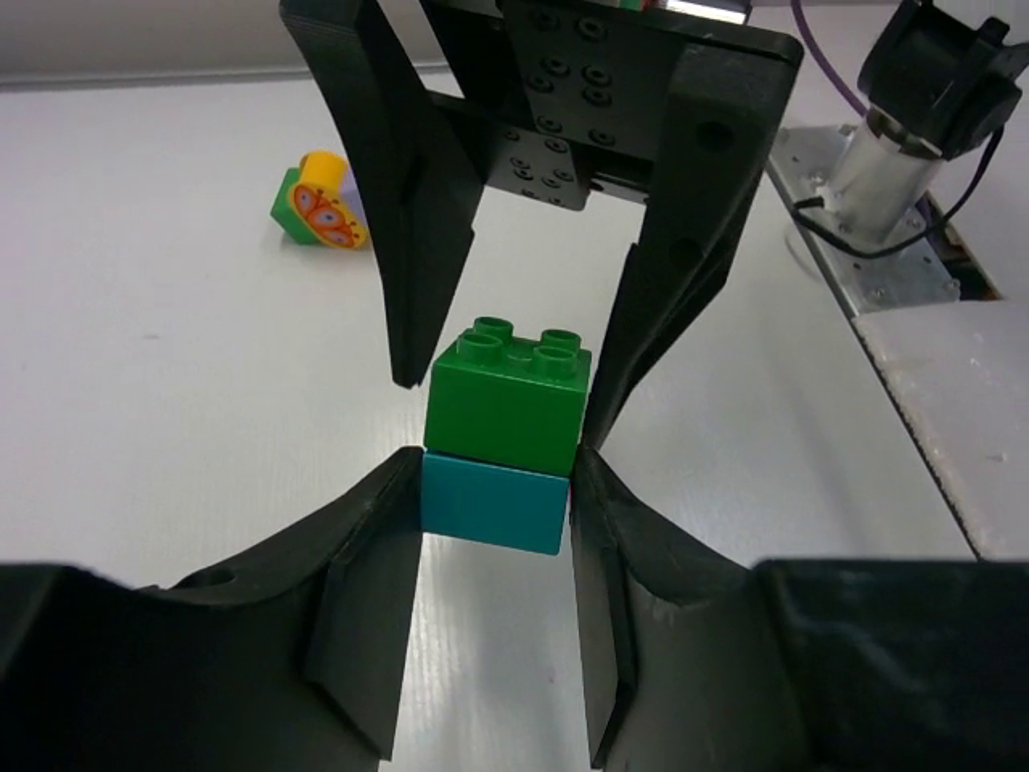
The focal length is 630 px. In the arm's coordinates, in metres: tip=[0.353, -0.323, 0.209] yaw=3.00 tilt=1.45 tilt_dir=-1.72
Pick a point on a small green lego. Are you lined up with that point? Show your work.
Small green lego: at (505, 393)
Where the gripper would land if lowered vertically: (494, 463)
Error right in the picture ≈ 0.002 m
Error up in the picture ≈ 0.005 m
Picture right, in the arm's axes = (cos(yaw), sin(yaw)) = (cos(3.00), sin(3.00)) = (-0.990, 0.141)
Picture up, in the arm's axes = (-sin(yaw), cos(yaw)) = (-0.141, -0.990)
Move = error right * picture right + error up * picture up = 0.002 * (-0.990, 0.141) + 0.005 * (-0.141, -0.990) = (-0.003, -0.005) m
New position = tip + move = (0.353, -0.323) + (-0.003, -0.005) = (0.350, -0.328) m
Distance to move = sqrt((-0.003)^2 + (-0.005)^2) = 0.006 m
Lined up (within 0.02 m)? 0.006 < 0.02, so yes
